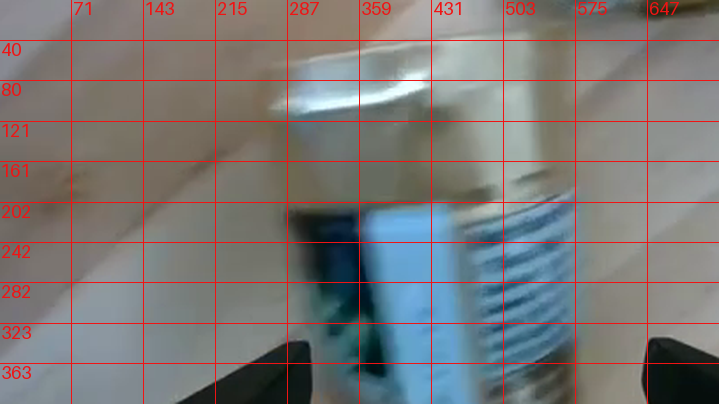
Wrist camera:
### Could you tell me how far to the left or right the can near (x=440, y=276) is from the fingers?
About 0.8 centimeters to the left, I think.

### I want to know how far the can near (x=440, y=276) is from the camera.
Roughly 9.2 centimeters from the viewpoint.

